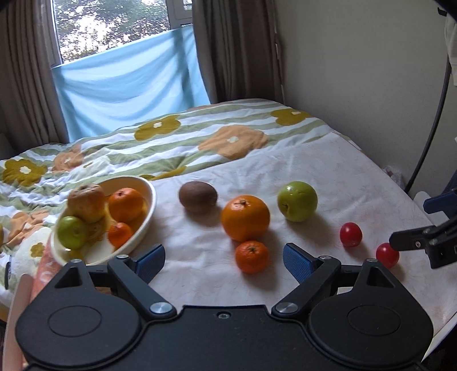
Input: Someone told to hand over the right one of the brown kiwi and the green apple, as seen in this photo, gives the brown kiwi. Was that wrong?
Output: yes
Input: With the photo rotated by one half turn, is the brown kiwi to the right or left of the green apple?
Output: right
